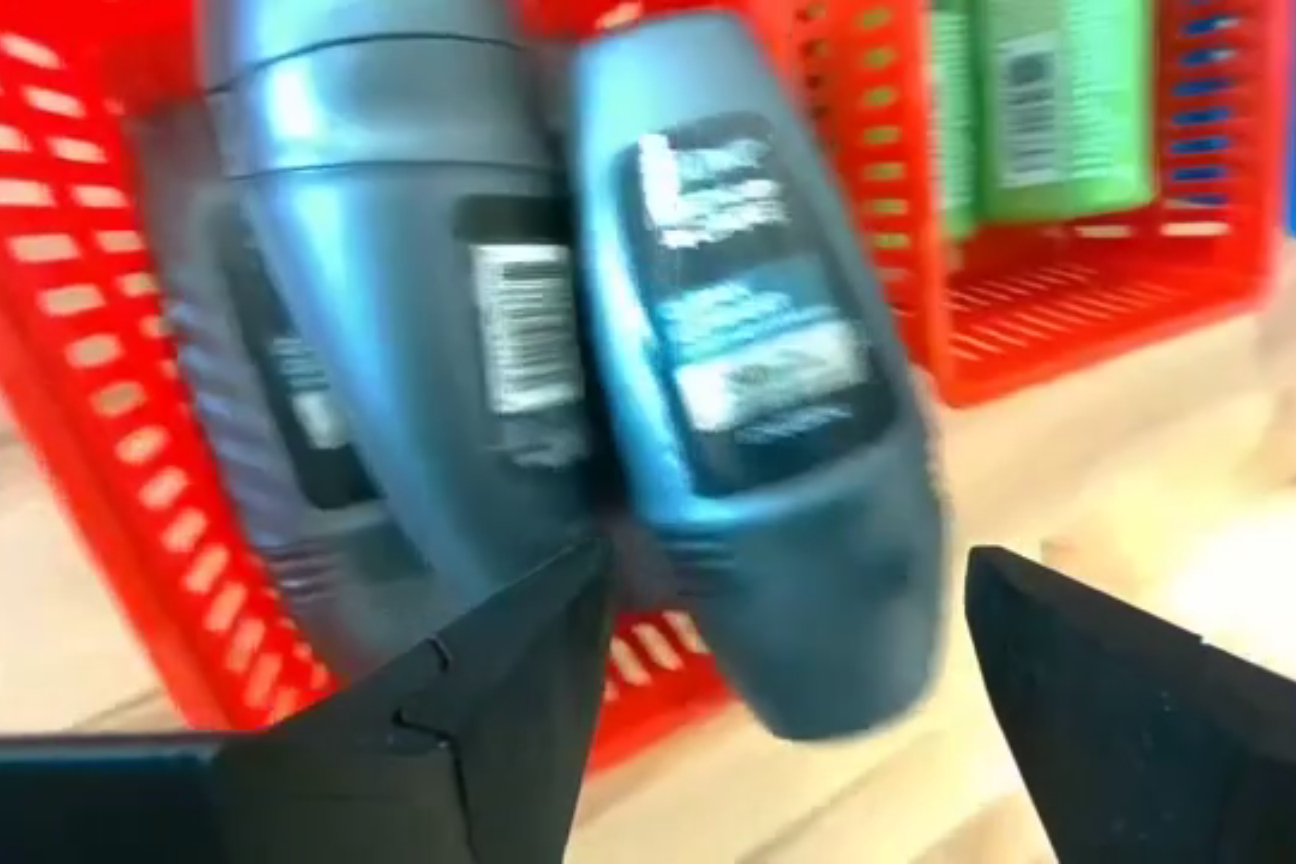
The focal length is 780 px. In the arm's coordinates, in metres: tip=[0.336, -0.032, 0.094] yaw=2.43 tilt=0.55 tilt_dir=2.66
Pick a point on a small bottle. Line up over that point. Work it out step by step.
Small bottle: at (1064, 49)
Spot straight below the gripper: (779, 566)
Error right in the image: about 0.115 m
Error up in the image: about 0.093 m
Image right, in the arm's axes = (cos(yaw), sin(yaw)) = (cos(2.43), sin(2.43)) = (-0.757, 0.653)
Image up, in the arm's axes = (-sin(yaw), cos(yaw)) = (-0.653, -0.757)
Move = error right * image right + error up * image up = 0.115 * (-0.757, 0.653) + 0.093 * (-0.653, -0.757) = (-0.148, 0.005) m
Goal = tip + move = (0.336, -0.032) + (-0.148, 0.005) = (0.188, -0.027) m
Distance to move = sqrt((-0.148)^2 + 0.005^2) = 0.148 m
Already lined up (within 0.02 m)? 0.148 >= 0.02, so no
